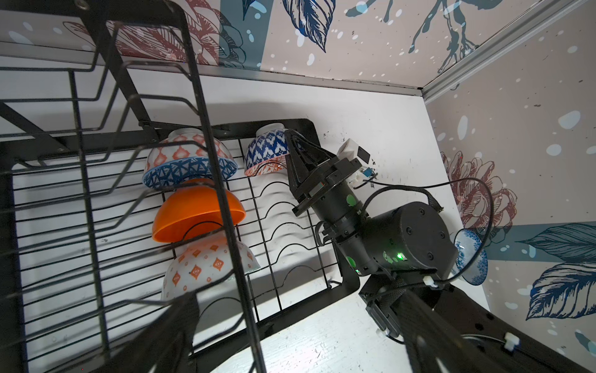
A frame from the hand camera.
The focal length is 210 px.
Someone sharing the camera's viewpoint is told to glance toward the flowered bowl at (174, 165). With 12 o'clock straight ahead, should they glance nearer 3 o'clock or 9 o'clock?

9 o'clock.

Which way should the flowered bowl at (174, 165) slide to get closer to the centre of the photo, left or right?

Right.

